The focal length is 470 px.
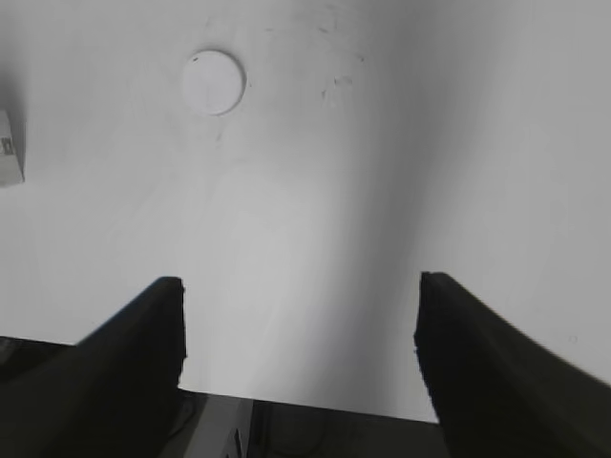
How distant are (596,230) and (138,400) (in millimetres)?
312

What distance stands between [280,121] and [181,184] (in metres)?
0.080

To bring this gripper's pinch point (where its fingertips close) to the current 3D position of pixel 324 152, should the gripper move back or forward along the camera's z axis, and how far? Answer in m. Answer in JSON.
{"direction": "forward", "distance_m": 0.189}

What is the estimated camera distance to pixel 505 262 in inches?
12.51

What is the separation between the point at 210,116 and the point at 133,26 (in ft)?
0.240

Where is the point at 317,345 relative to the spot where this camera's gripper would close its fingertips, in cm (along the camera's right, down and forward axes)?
(0.8, 7.1, 21.7)

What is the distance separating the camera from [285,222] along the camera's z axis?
321mm

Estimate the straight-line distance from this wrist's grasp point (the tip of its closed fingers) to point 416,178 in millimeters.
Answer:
208

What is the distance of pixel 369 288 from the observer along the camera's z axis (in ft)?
1.073

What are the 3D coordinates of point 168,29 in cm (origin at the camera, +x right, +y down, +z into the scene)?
(-8.8, -11.6, 29.9)

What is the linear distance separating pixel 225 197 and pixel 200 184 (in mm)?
19

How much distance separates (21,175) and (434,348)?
1.030 feet

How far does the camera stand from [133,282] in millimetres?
337

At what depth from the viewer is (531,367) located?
0.077m

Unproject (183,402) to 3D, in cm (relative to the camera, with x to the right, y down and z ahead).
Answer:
(-18.5, 28.5, 70.6)

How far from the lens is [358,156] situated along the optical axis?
0.309 m

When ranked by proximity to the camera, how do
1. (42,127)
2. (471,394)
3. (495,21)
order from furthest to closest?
(42,127) > (495,21) > (471,394)

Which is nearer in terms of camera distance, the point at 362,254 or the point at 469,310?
the point at 469,310

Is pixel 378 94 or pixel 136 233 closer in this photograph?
pixel 378 94

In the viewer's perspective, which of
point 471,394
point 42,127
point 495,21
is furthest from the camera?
point 42,127

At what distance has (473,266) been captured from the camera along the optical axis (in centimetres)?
32.0

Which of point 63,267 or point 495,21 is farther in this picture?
point 63,267

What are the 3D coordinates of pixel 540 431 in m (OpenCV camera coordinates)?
(0.032, 0.030, 0.065)

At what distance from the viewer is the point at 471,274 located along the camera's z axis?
0.321m

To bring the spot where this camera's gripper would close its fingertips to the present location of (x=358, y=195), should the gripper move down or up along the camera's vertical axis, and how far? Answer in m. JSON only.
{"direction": "up", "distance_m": 0.037}

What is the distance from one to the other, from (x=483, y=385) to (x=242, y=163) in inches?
9.85

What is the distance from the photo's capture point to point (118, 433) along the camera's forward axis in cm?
8.1
